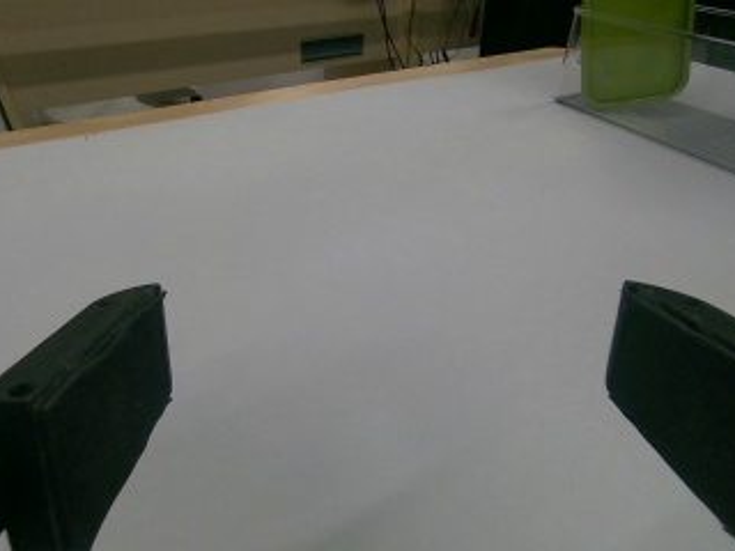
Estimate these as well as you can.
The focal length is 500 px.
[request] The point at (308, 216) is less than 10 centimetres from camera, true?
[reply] No.
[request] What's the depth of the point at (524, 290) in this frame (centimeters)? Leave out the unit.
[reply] 23.4
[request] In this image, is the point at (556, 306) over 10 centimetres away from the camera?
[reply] Yes.
